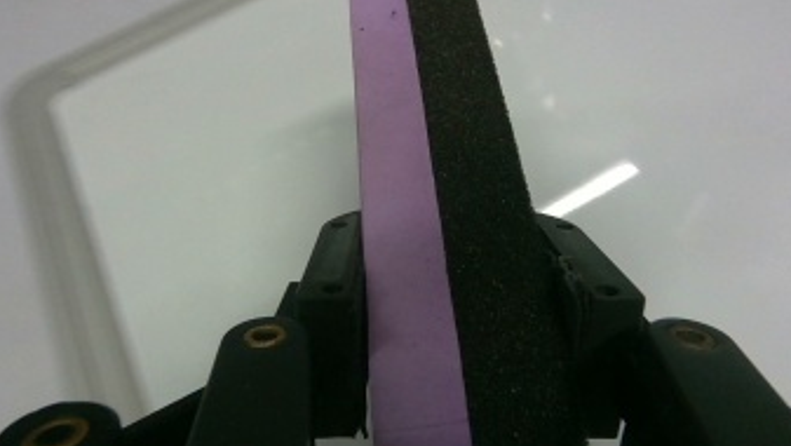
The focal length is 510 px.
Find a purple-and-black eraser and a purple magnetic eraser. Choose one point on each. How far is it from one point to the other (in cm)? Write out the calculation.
Purple-and-black eraser: pixel (477, 428), depth ≈ 7.4 cm
Purple magnetic eraser: pixel (421, 430), depth ≈ 7.4 cm
Gap across the image ≈ 0.8 cm
Depth gap = 7.4 − 7.4 = 0.0 cm
Straight-line distance = √(gap across the image² + depth gap²) = √(0.8² + 0.0²) = 0.8 cm
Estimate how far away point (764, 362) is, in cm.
11.8
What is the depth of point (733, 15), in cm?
16.9
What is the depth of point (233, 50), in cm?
19.2
